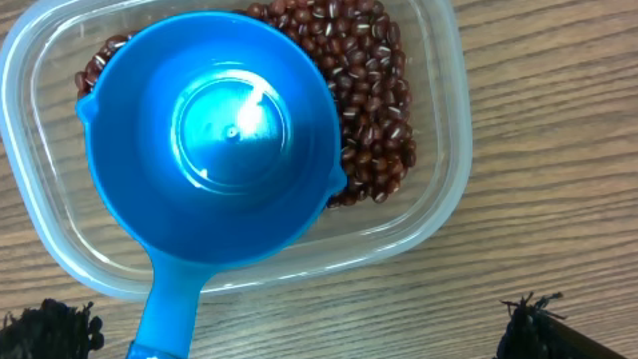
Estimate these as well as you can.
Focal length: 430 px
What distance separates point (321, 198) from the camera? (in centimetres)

approximately 14.9 cm

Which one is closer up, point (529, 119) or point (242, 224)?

point (242, 224)

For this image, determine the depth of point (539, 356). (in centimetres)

approximately 8.6 cm

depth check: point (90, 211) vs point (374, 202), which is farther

point (90, 211)

